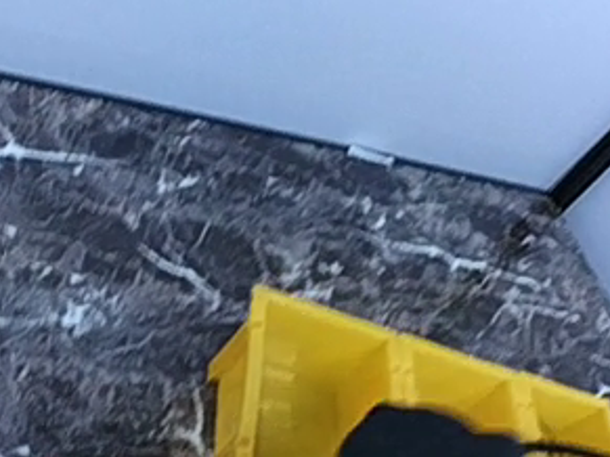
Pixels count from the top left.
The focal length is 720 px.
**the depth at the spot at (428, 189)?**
Roughly 84.8cm

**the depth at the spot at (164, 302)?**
Roughly 54.7cm

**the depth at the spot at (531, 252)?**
Roughly 87.8cm

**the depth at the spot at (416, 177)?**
Roughly 85.3cm

